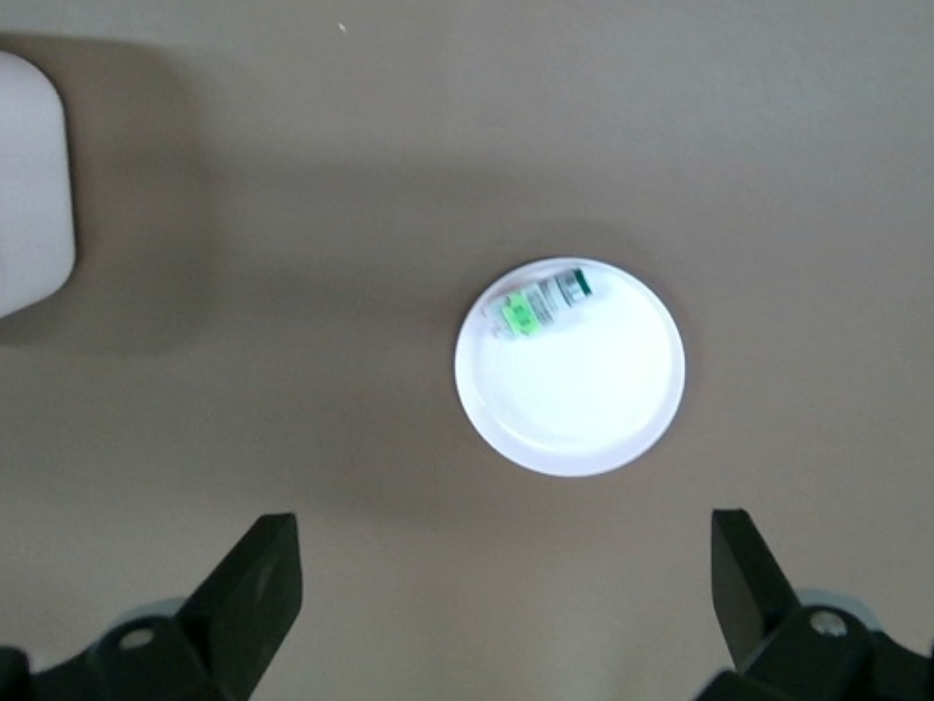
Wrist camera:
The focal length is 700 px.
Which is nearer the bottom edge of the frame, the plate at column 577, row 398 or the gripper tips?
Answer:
the gripper tips
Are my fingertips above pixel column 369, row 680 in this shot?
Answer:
yes
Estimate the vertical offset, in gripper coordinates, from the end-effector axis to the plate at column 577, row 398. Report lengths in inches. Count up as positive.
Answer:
-3.7
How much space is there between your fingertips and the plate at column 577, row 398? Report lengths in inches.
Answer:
16.7
